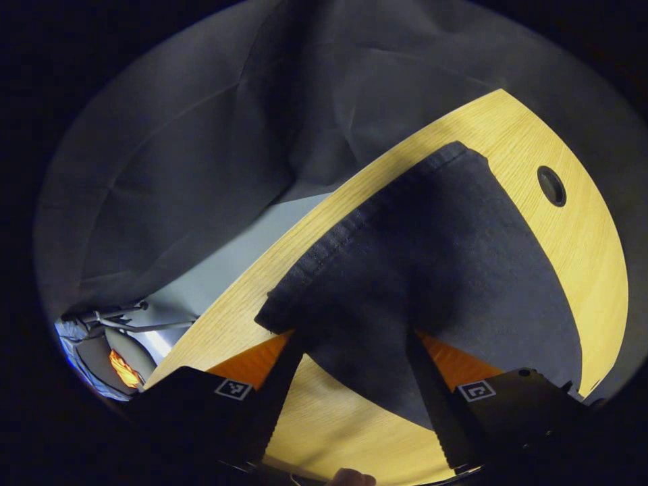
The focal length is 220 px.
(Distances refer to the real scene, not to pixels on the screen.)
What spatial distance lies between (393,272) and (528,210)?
14.2cm

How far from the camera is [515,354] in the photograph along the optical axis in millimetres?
104

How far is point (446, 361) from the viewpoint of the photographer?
0.085 m

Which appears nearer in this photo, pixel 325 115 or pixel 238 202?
pixel 325 115

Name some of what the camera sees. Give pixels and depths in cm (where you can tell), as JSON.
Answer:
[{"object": "light wooden table", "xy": [572, 236]}, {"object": "stitched hem", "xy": [356, 223], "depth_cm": 12.8}]

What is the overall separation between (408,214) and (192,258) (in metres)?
0.951

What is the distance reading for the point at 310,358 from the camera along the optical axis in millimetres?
128

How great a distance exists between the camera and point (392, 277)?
12.5 centimetres

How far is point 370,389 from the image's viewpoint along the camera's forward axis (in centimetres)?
12.1

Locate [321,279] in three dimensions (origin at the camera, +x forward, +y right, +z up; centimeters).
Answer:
(12.9, -0.2, -2.5)

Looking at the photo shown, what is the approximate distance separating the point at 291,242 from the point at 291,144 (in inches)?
21.32

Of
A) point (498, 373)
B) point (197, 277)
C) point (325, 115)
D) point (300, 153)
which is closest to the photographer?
point (498, 373)

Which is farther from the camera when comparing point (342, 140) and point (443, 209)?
point (342, 140)

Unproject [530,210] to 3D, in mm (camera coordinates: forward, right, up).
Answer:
(121, 178, 35)

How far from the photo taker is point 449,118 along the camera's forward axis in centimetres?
13.8

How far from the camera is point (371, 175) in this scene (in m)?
0.134

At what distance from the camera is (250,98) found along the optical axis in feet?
1.105

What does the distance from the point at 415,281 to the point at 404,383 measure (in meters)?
0.089
